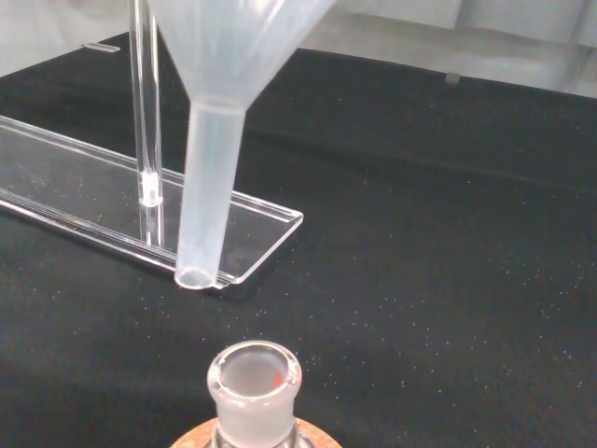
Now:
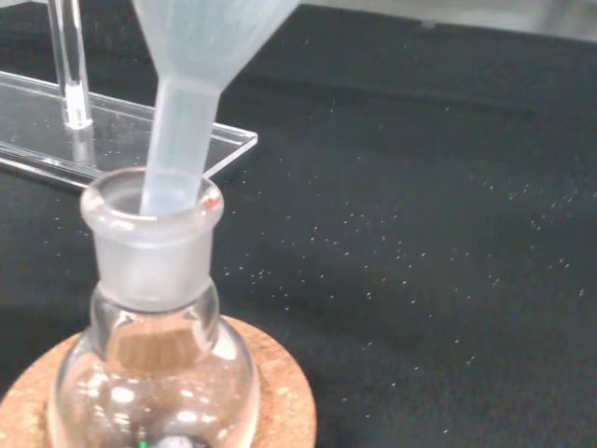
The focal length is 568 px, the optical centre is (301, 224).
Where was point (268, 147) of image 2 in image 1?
[312, 223]
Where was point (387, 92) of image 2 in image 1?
[415, 161]
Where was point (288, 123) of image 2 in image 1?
[328, 197]
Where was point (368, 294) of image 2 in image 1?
[402, 382]
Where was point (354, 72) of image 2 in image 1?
[385, 137]
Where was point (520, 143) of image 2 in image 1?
[535, 222]
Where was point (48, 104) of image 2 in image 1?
[126, 179]
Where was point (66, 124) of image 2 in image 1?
[141, 202]
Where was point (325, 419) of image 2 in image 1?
out of view
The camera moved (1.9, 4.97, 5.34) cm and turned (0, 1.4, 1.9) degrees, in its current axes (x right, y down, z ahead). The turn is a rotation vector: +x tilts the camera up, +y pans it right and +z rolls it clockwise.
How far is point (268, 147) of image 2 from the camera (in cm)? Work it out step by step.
Same point in image 1: (312, 223)
Lens distortion: small
With the camera's turn undone = (312, 223) rotated by (0, -1.4, -1.9) degrees = (298, 223)
Shift in y = 223 - 147 = 76 px
Pixels from centre = 223 - 224 = -1 px
Depth = (focal length * move down - pixels from centre * move ahead) / shift = (568 * 4.97 - (-1) * 5.34) / 76 = (2822.96 - (-5.34)) / 76 = 2828.3 / 76 = 37.2 cm
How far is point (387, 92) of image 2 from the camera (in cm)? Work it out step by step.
Same point in image 1: (415, 161)
Lens distortion: small
With the camera's turn undone = (415, 161) rotated by (0, -1.4, -1.9) degrees = (398, 158)
Shift in y = 158 - 92 = 66 px
Pixels from centre = 158 - 224 = -66 px
Depth = (focal length * move down - pixels from centre * move ahead) / shift = (568 * 4.97 - (-66) * 5.34) / 66 = (2822.96 - (-352.44)) / 66 = 3175.4 / 66 = 48.1 cm
